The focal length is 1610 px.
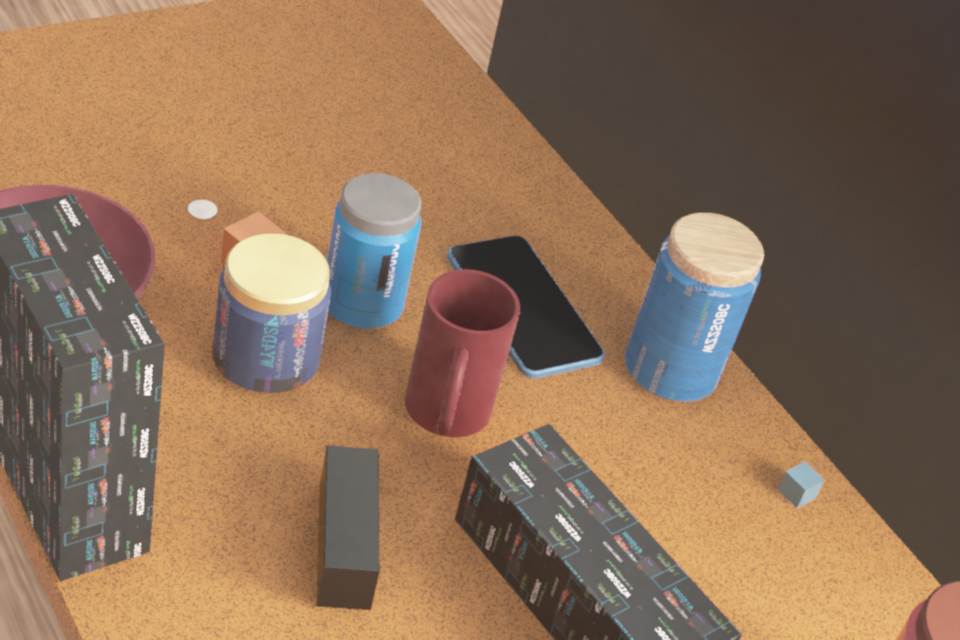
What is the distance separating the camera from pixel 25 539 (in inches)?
42.69

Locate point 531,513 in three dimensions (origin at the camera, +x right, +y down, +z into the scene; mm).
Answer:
(34, 129, 1070)

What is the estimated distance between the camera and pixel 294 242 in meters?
1.183

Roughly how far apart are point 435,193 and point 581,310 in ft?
0.586

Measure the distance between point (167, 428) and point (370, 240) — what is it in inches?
8.02

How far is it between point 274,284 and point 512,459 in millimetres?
212

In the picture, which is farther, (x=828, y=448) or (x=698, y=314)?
(x=828, y=448)

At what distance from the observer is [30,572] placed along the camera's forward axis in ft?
6.642

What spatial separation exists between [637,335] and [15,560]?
1089 millimetres

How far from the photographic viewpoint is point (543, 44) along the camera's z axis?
5.708ft

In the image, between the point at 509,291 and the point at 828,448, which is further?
the point at 828,448

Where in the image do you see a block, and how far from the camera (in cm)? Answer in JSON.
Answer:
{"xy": [348, 528], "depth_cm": 106.4}

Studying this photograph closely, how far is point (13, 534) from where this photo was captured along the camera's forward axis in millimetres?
2062

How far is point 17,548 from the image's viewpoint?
204.7 cm

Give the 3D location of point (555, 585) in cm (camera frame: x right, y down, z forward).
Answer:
(5.0, 17.5, 106.1)

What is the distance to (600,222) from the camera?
142.4 cm

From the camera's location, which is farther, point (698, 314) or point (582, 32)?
point (582, 32)

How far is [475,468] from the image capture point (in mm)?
1099
